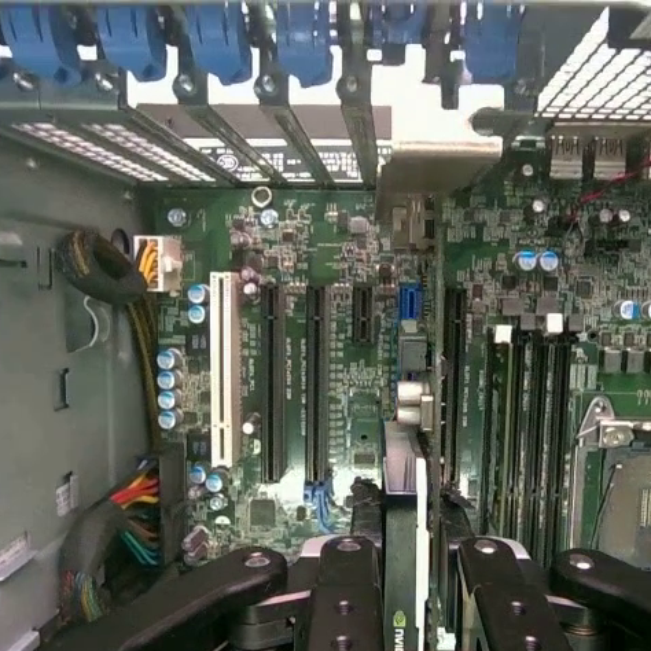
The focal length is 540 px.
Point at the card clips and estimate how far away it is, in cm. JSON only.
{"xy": [220, 41], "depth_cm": 11.8}
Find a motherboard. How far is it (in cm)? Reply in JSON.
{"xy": [356, 273], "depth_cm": 24.3}
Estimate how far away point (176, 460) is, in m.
0.242
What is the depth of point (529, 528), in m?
0.250
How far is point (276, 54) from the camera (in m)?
0.128
